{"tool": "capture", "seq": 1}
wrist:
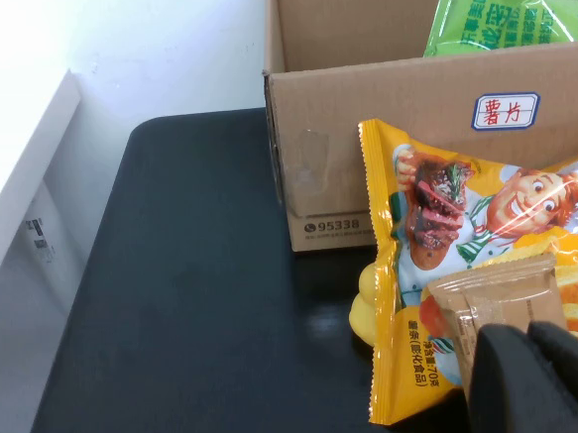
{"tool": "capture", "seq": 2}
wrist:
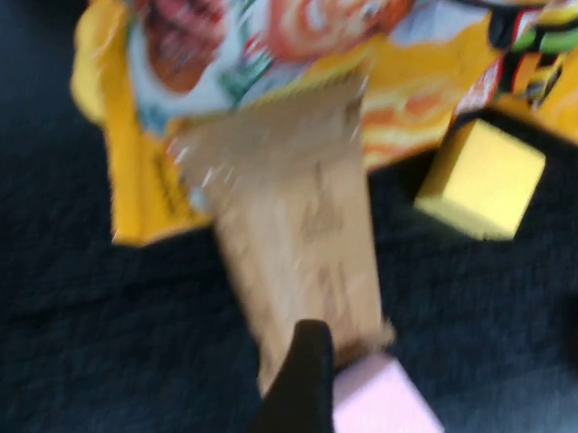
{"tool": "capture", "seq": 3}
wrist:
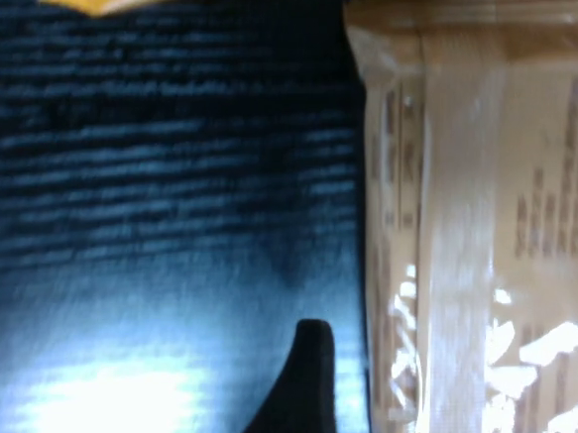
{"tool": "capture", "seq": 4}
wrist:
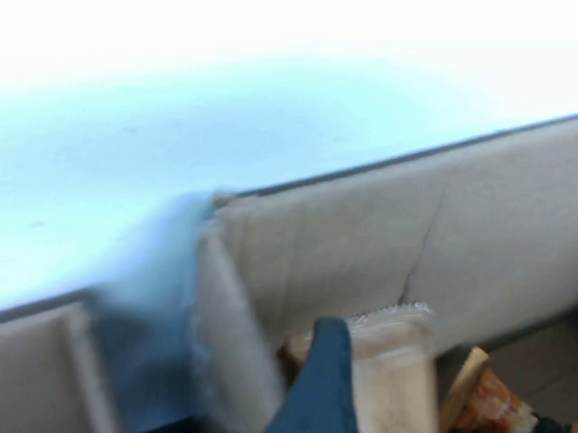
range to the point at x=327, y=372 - 87 millimeters.
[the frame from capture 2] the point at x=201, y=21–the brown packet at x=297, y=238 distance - 78 millimeters.
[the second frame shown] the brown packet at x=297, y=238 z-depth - 208 millimeters.
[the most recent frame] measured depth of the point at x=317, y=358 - 92 millimeters.
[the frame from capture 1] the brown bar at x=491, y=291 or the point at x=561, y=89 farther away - The point at x=561, y=89.
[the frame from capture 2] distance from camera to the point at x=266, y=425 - 76 millimeters.
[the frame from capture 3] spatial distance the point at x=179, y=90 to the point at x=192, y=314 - 52 millimeters.
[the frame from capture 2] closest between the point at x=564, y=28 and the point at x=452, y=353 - The point at x=564, y=28.
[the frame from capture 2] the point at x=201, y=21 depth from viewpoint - 182 millimeters.
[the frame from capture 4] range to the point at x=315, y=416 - 76 millimeters.
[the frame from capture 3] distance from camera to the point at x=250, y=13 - 124 millimeters.
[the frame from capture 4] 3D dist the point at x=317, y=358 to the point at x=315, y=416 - 17 millimeters.
